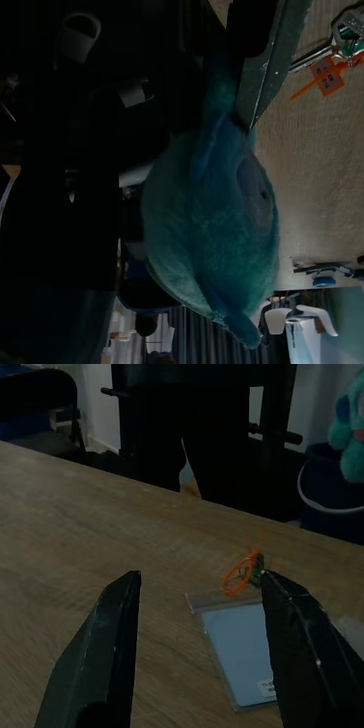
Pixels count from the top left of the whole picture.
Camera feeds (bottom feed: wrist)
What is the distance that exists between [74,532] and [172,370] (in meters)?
0.615

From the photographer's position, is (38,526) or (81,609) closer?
(81,609)

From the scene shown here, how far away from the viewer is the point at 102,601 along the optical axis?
9.2 cm

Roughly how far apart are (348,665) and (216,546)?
0.319m

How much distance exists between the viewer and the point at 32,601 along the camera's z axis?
314 mm

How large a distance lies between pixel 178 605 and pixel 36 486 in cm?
31.2

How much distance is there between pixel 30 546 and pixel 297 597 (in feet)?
1.135

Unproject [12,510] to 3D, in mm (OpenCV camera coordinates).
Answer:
(-199, -42, 464)

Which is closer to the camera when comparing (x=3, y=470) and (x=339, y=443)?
(x=339, y=443)

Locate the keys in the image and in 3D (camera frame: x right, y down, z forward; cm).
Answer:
[248, 569], at (6.0, 2.1, 35.5)

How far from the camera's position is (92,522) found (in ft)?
1.433

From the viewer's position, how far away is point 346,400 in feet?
1.043

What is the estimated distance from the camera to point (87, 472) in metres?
0.576

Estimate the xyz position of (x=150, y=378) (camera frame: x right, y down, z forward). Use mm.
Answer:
(-72, -391, 915)

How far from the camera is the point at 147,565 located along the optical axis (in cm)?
36.3

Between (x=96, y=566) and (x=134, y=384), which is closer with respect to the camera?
(x=96, y=566)

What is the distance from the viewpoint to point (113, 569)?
1.168 ft

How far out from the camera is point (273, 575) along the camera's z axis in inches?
4.24
